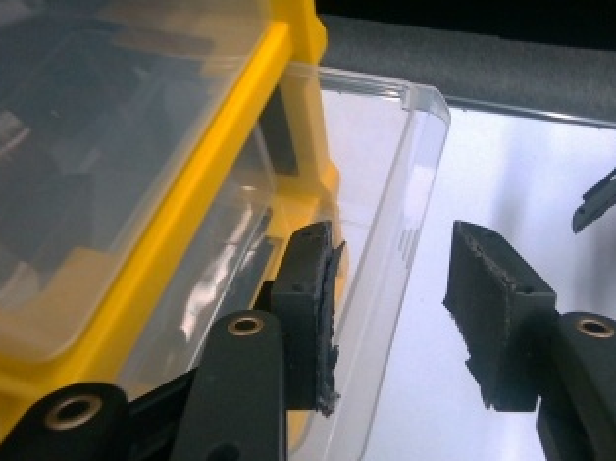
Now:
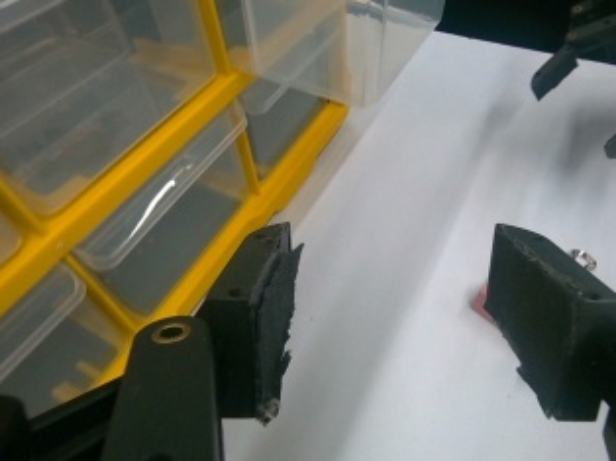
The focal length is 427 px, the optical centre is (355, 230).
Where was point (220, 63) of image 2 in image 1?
hidden
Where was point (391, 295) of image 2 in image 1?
out of view
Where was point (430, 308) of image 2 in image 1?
out of view
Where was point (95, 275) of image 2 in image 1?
out of view
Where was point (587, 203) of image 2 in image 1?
out of view
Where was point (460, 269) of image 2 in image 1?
out of view
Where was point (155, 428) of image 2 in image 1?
on the gripper
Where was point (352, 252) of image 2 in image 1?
out of view
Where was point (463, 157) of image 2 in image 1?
hidden
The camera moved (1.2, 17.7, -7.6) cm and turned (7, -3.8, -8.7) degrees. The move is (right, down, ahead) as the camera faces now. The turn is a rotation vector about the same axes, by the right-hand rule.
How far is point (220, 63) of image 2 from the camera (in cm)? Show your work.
Same point in image 1: hidden, so can't triangulate
Estimated depth ≈ 22.7 cm
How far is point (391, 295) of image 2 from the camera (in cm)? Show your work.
Same point in image 1: out of view, so can't triangulate
Estimated depth ≈ 28.6 cm
